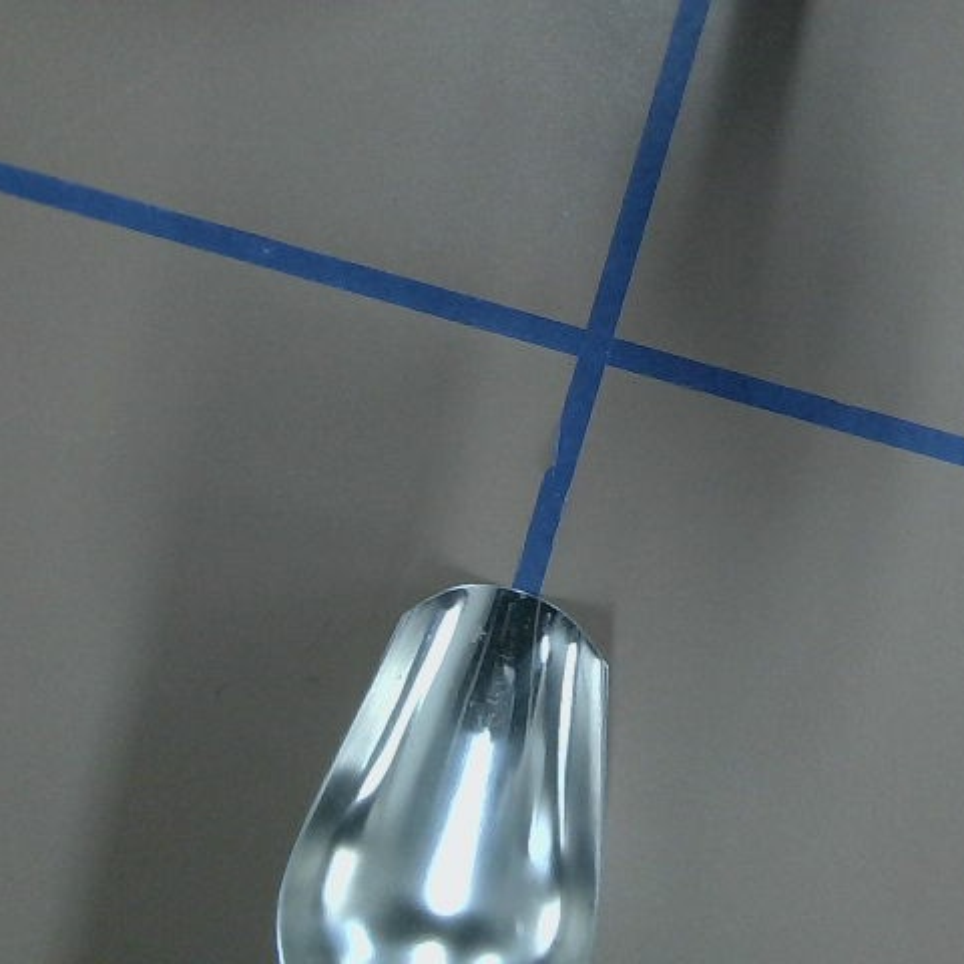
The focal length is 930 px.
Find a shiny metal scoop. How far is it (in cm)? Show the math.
Pixel: (448, 844)
Opposite edges: (330, 771), (602, 783)
Size in the image = √((602 − 330)² + (783 − 771)²) = 272 px
Real size ≈ 8.8 cm
Distance = focal length × real size ÷ size in the image = 930 × 8.8 ÷ 272 = 30.1 cm
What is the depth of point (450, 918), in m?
0.289
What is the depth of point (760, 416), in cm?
32.2
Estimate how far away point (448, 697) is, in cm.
29.9
